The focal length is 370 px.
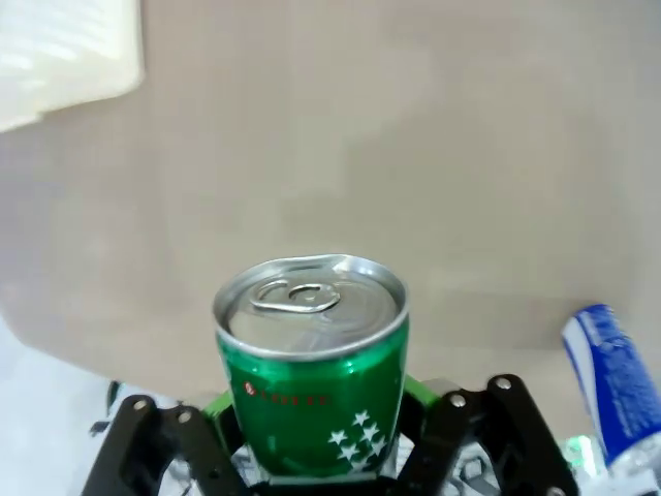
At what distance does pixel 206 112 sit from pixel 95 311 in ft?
0.871

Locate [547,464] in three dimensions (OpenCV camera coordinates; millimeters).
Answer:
(51, 49, 67)

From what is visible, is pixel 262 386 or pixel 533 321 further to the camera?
pixel 533 321

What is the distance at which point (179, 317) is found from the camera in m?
0.322

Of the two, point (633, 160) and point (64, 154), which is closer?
point (633, 160)

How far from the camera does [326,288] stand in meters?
0.107

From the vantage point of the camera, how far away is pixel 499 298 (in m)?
0.253

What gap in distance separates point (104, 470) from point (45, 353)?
53.5cm

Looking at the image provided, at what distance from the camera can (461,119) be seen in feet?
0.662

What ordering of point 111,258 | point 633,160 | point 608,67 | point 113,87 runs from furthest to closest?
1. point 111,258
2. point 113,87
3. point 633,160
4. point 608,67

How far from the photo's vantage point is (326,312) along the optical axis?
9.6 centimetres

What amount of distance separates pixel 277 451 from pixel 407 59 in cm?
20.4

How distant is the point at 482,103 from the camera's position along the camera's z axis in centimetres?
19.5

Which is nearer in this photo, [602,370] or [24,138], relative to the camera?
[602,370]

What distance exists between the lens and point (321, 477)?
0.091 metres

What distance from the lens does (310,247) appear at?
0.859 feet

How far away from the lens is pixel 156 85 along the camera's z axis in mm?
225

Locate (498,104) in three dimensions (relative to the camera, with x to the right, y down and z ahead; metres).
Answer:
(0.099, -0.089, 0.193)

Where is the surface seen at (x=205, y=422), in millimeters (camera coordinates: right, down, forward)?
(-36, 47, 94)

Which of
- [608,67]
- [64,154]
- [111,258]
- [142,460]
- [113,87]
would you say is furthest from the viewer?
[111,258]

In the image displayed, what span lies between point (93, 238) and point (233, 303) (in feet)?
0.915

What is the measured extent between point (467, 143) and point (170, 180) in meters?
0.209

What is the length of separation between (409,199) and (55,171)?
1.035ft
